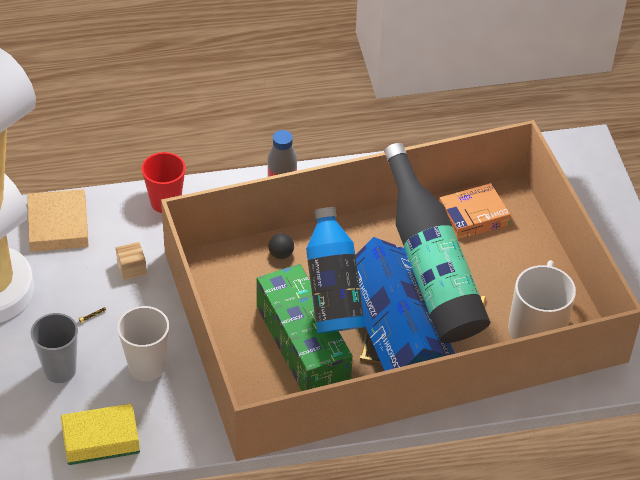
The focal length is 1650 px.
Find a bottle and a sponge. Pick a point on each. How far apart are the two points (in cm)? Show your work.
Bottle: at (333, 276), depth ≈ 229.3 cm
Sponge: at (100, 434), depth ≈ 227.4 cm
Difference across the image ≈ 38.8 cm
Depth difference = 229.3 - 227.4 = 1.9 cm
Straight-line distance = √(difference across the image² + depth difference²) = √(38.8² + 1.9²) = 38.8 cm
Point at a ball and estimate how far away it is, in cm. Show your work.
Location: (281, 246)
Opposite edges: (268, 246), (293, 246)
Span in the image = 293 - 268 = 25 px
True span ≈ 3.8 cm
Depth = focal length · true span / span in the image = 1650 · 3.8 / 25 = 250.8 cm
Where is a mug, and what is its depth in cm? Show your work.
Location: (542, 296)
Opposite edges: (513, 296), (572, 307)
Span in the image = √((572 - 513)² + (307 - 296)²) = 60 px
True span ≈ 8.5 cm
Depth = focal length · true span / span in the image = 1650 · 8.5 / 60 = 233.8 cm
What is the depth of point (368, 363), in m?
2.40
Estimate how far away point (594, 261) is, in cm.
245.1
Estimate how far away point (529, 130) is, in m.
2.59
